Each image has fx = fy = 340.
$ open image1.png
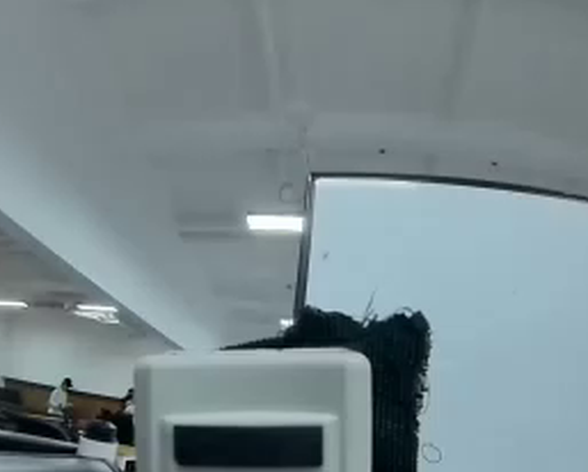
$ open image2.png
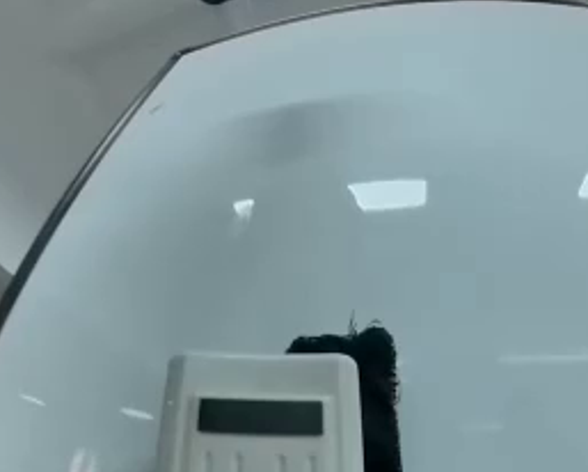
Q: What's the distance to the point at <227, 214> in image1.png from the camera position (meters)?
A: about 4.02 m
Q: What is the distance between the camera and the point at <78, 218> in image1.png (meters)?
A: about 2.89 m
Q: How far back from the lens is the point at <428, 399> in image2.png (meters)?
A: about 0.11 m
